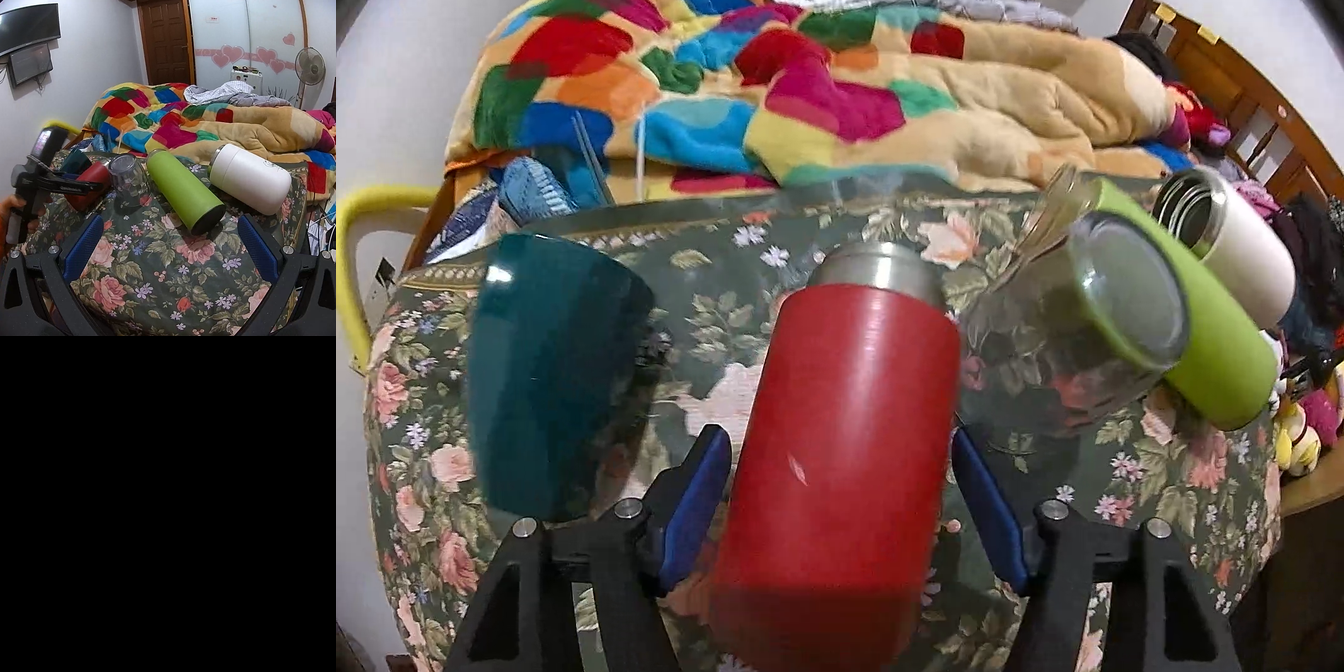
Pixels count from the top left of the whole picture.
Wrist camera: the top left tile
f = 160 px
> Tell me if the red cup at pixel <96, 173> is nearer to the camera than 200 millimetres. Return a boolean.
False
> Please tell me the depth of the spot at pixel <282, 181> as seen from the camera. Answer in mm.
193 millimetres.
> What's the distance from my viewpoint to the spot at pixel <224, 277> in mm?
182 millimetres.
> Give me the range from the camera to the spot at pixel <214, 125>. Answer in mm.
639 millimetres.
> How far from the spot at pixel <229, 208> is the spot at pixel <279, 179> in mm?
105 millimetres.
